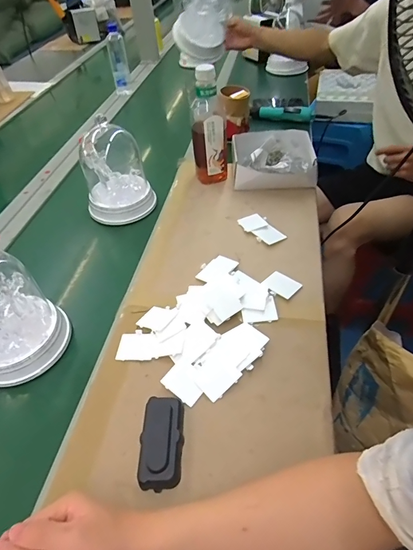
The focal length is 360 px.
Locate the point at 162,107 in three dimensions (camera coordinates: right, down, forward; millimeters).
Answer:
(-209, -802, 1715)

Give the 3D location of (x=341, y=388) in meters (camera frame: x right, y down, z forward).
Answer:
(0.327, 0.278, 0.864)

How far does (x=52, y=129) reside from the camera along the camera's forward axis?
7.019 feet

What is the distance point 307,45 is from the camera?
52.16 inches

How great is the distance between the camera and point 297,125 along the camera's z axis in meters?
1.10

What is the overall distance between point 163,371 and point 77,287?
0.41 metres

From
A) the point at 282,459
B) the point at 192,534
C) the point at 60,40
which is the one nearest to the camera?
the point at 192,534

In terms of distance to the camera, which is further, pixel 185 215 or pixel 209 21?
pixel 209 21

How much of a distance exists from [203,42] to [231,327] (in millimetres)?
962

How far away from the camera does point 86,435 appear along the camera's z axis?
1.506 feet

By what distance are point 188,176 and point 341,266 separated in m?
0.46

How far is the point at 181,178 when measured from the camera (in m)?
0.90

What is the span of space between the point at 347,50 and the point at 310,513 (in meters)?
1.22

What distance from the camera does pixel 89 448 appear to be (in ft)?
1.46

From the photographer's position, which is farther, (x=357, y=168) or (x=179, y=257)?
(x=357, y=168)

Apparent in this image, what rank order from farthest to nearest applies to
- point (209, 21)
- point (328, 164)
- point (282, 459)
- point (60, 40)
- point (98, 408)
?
point (60, 40)
point (328, 164)
point (209, 21)
point (98, 408)
point (282, 459)

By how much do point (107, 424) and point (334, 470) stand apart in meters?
0.28

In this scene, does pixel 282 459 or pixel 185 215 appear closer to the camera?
pixel 282 459

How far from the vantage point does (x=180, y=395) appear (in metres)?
0.48

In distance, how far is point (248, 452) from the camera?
42.1cm

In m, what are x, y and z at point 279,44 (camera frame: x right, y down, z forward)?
(0.274, -0.865, 1.346)

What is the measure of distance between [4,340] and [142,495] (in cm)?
29.7

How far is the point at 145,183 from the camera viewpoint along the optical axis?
0.82 m
